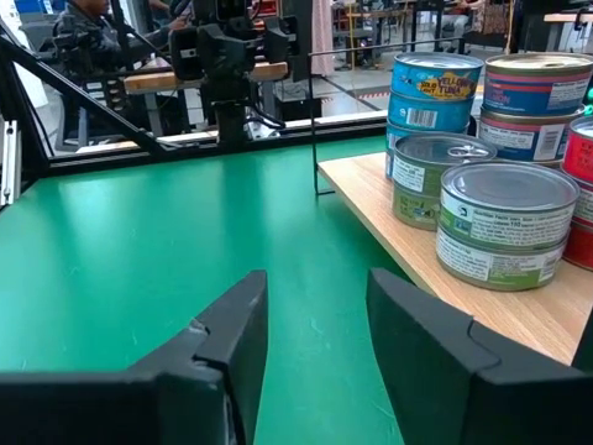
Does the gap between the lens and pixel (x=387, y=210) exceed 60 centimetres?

No

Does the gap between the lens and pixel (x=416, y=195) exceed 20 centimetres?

Yes

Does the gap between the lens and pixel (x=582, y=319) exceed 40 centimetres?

No

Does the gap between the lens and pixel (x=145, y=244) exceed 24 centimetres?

Yes

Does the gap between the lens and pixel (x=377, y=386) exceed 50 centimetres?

No

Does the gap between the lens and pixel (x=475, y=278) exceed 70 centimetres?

No

